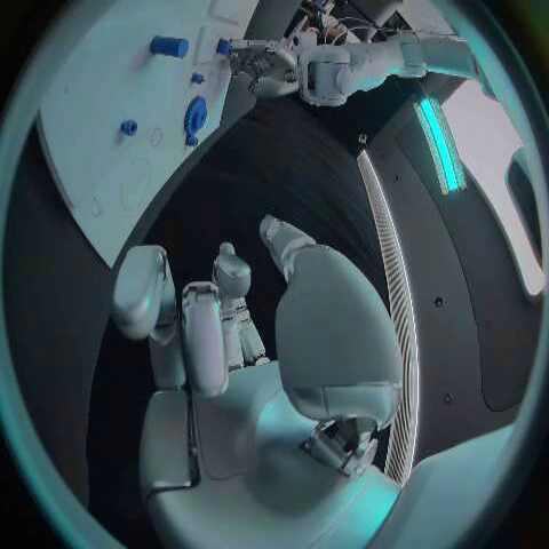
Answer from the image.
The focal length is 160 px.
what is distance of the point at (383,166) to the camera 5.3 feet
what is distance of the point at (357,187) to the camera 5.4 feet
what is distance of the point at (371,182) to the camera 5.8 feet
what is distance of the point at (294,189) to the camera 3.2 feet
